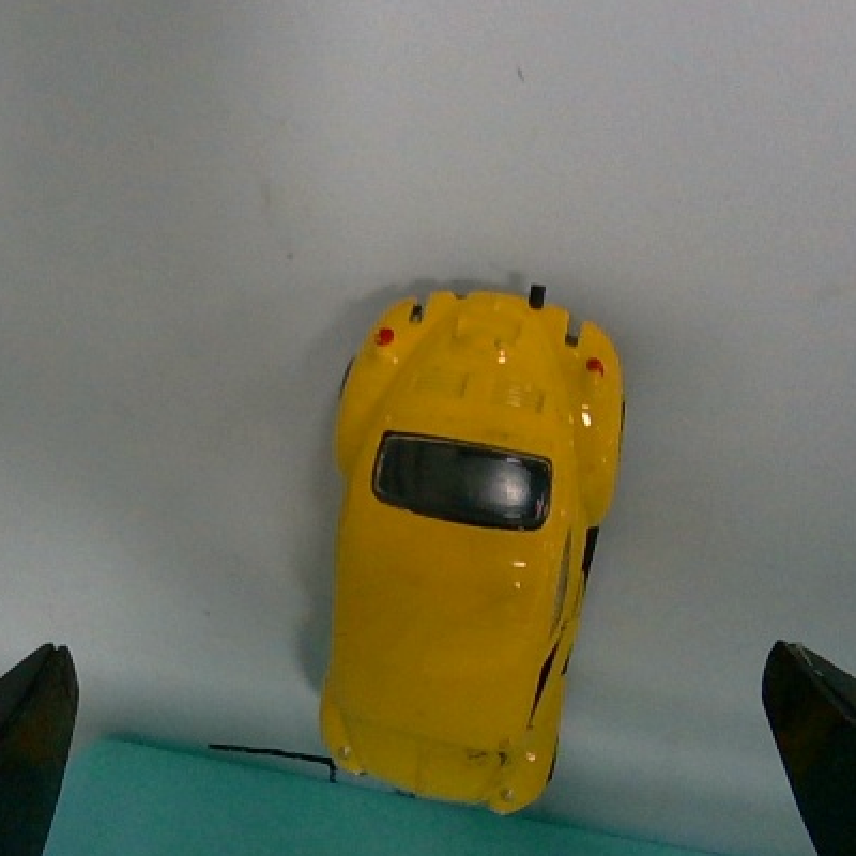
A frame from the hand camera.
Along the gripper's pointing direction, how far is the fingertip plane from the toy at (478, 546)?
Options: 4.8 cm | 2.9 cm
2.9 cm
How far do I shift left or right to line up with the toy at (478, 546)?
Right: 1.4 cm.
